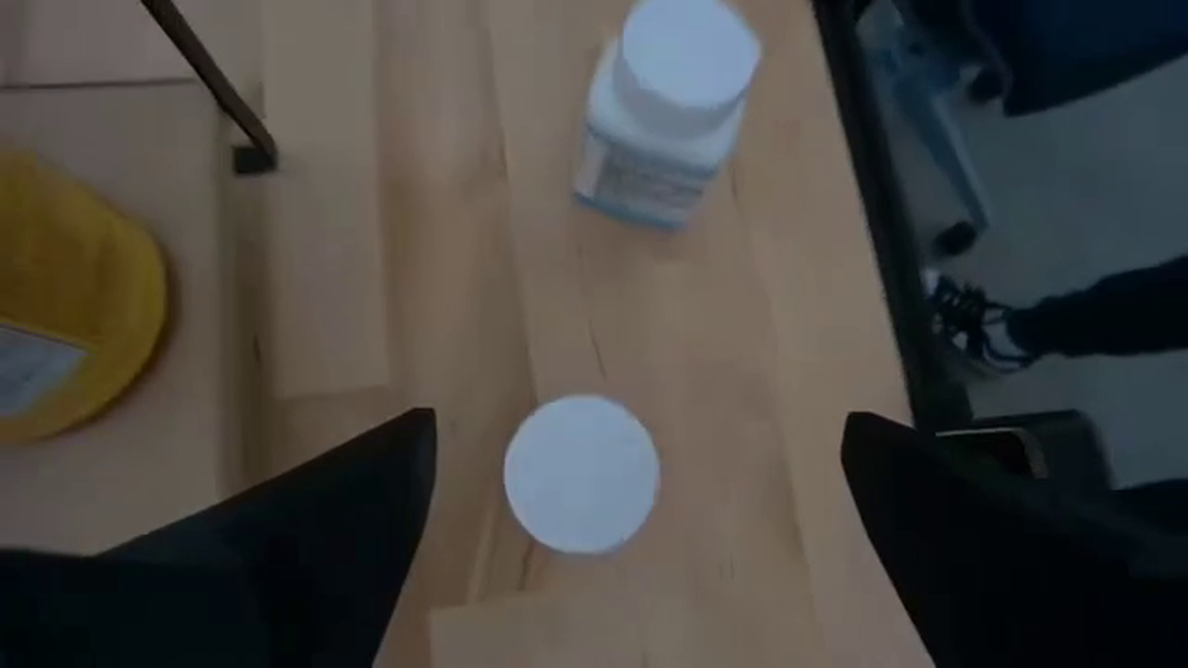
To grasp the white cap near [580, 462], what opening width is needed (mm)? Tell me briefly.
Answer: Somewhere near 36 millimetres.
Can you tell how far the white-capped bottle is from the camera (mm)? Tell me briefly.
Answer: Around 164 millimetres.
